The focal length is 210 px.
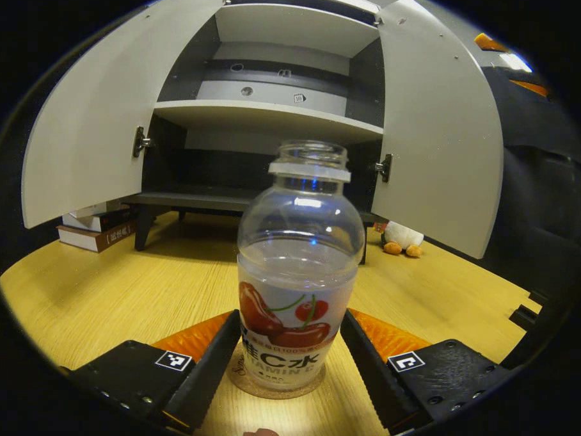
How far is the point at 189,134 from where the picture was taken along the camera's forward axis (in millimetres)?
473

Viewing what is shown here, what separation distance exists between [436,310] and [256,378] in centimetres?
29.3

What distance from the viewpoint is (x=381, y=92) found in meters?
0.342

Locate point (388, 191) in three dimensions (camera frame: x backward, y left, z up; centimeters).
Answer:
(-33.3, -17.2, 5.4)

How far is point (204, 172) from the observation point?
530mm

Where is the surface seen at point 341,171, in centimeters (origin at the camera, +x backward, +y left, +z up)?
(-9.6, -2.4, 2.6)

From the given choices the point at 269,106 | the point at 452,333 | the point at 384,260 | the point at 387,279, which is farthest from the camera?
the point at 384,260

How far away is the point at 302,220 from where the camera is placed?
0.089m

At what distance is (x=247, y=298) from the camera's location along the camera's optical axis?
0.096m

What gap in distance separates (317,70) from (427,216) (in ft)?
1.983

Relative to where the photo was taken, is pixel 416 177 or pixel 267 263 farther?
pixel 416 177

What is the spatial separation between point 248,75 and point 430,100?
1.680 feet

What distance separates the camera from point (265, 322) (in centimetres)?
9.3

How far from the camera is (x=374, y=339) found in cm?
9.2

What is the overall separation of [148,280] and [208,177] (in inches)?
14.88

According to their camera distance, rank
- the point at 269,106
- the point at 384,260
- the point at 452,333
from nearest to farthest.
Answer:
the point at 452,333 → the point at 269,106 → the point at 384,260

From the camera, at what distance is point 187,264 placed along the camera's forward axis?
31.4 cm

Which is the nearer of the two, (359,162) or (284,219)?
(284,219)

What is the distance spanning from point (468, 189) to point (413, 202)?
0.102m

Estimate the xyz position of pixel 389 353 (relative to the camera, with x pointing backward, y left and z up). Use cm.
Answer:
(-7.5, -5.1, -7.9)

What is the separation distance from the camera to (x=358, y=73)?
44.8cm

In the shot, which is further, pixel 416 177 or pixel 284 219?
pixel 416 177

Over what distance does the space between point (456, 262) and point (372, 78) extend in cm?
64.3
